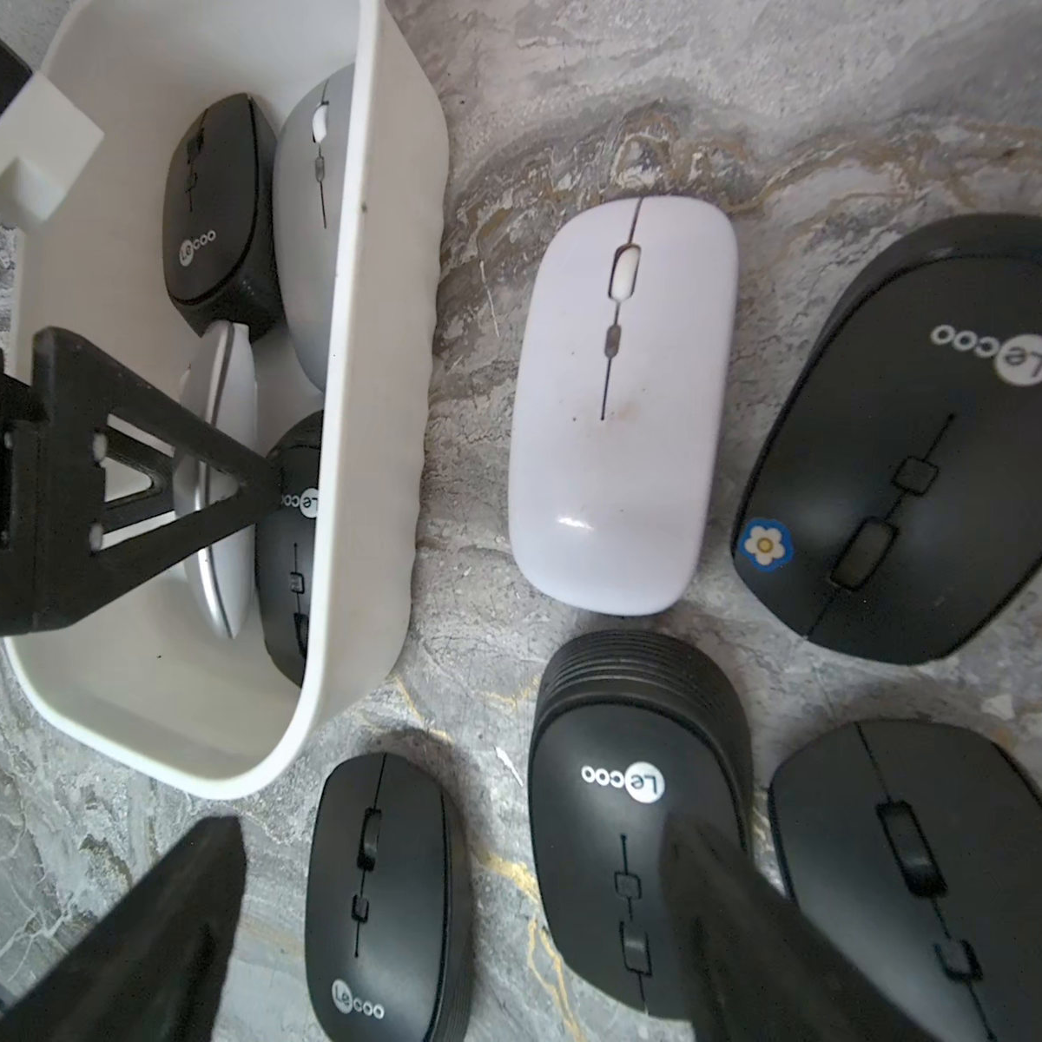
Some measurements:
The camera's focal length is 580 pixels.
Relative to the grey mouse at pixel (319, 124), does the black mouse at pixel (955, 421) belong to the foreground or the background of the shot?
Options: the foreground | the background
the foreground
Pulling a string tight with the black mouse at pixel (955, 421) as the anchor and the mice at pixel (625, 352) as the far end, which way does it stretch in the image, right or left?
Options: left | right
left
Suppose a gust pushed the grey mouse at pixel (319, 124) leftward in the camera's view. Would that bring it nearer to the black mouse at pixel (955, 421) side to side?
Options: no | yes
no
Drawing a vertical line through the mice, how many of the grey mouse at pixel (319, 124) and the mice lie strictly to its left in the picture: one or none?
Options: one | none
one
